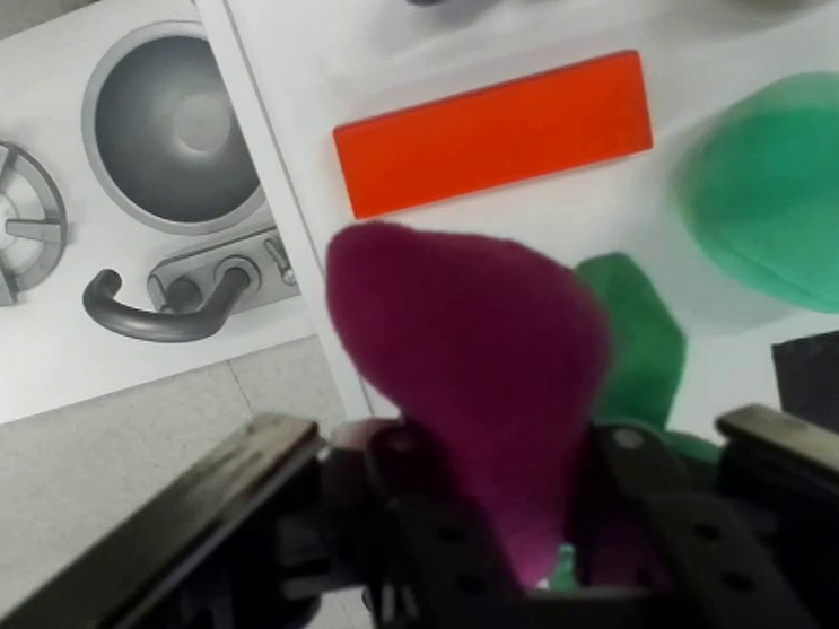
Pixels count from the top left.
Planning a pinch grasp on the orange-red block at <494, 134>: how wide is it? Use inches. 1.1 in
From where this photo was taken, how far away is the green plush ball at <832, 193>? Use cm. 20.3 cm
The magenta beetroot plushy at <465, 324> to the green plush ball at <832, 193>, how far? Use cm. 11.6 cm
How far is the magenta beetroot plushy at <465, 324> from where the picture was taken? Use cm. 15.1 cm
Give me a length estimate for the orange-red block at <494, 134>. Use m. 0.091 m
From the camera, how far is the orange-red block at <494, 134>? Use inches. 9.8 in
